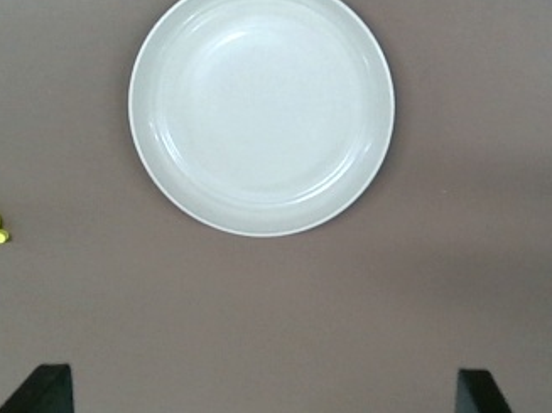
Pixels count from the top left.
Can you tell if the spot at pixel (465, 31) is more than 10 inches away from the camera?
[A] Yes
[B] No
A
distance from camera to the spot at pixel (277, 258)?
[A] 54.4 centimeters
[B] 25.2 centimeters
A
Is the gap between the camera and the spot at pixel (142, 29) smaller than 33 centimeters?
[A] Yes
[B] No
B
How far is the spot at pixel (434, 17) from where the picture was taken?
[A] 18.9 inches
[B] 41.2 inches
A
